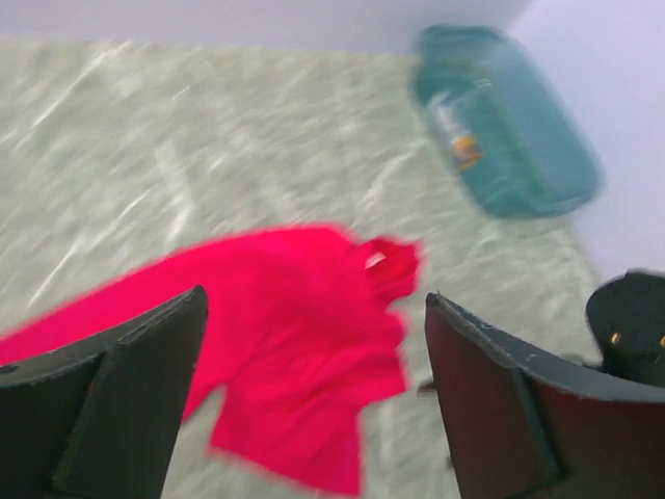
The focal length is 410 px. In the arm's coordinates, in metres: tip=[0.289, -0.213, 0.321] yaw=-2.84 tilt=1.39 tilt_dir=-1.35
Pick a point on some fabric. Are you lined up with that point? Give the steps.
Fabric: pixel (303, 338)
Spot straight below the gripper: (210, 403)
Offset right in the picture ≈ 0.087 m
Offset up in the picture ≈ 0.069 m
Picture right, in the arm's axes = (cos(yaw), sin(yaw)) = (cos(-2.84), sin(-2.84)) = (-0.955, -0.297)
Picture up, in the arm's axes = (-sin(yaw), cos(yaw)) = (0.297, -0.955)
Move = offset right · picture right + offset up · picture up = 0.087 · (-0.955, -0.297) + 0.069 · (0.297, -0.955) = (-0.063, -0.092) m
Goal = tip + move = (0.289, -0.213) + (-0.063, -0.092) = (0.226, -0.305) m
Distance to move = √((-0.063)² + (-0.092)²) = 0.112 m
Lined up (within 0.02 m)? 0.112 ≥ 0.02, so no
